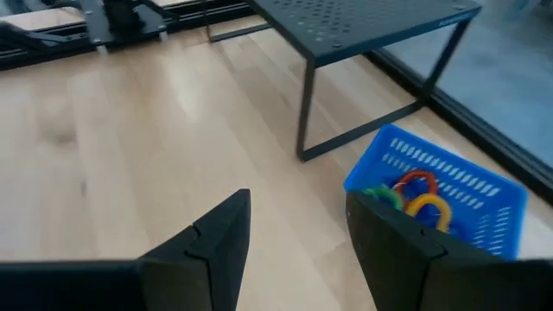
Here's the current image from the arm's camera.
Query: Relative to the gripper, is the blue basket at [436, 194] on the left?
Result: No.
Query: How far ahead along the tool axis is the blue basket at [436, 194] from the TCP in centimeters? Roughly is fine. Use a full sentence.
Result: Along the tool axis, the blue basket at [436, 194] sits beyond the tool tip by 17 cm.
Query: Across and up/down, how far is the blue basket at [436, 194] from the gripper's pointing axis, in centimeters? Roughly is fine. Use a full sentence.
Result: The gripper should go 16 cm to the right and 9 cm down.
